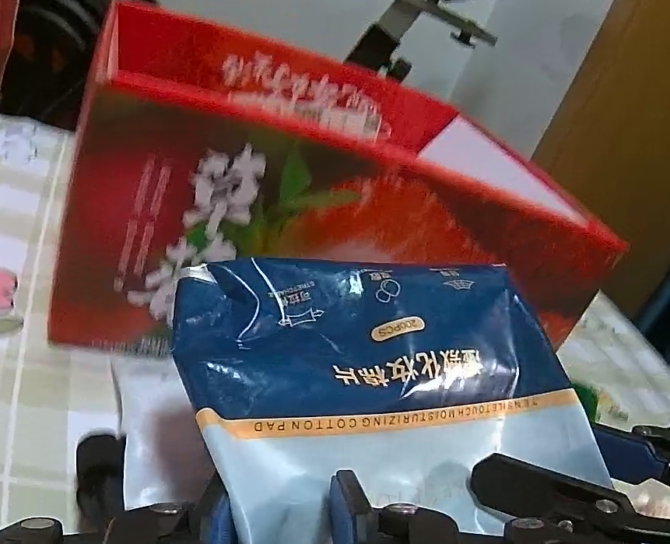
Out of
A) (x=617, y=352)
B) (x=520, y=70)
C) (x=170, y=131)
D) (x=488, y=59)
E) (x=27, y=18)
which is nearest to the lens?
(x=170, y=131)

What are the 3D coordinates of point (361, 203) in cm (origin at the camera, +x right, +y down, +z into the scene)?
(1.2, -3.0, 25.2)

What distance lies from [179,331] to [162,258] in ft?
0.261

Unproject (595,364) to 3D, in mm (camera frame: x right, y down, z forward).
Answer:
(238, 77, 485)

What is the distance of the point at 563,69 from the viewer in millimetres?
914

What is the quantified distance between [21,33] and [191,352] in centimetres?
104.3

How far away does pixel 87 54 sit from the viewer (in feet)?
3.120

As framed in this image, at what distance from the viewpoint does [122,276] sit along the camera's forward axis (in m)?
0.237

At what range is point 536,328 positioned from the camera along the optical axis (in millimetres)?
215

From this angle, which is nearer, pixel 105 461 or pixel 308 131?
pixel 105 461

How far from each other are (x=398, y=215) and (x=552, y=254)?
0.103 m

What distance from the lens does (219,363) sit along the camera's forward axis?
0.525ft

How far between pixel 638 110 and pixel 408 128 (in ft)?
1.531

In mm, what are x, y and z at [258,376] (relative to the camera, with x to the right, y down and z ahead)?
(-21, 29, 161)

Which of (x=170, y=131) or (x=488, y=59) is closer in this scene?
(x=170, y=131)

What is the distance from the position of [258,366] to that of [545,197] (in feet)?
0.966

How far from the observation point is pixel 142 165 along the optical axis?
21.3 centimetres

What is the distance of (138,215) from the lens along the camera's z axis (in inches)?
8.80

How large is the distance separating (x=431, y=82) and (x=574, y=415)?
123.5 cm

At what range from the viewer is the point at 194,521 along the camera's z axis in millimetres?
98

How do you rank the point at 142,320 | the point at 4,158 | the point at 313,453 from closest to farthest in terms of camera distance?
the point at 313,453 < the point at 142,320 < the point at 4,158

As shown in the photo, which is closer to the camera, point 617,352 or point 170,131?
point 170,131

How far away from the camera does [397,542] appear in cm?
9.9
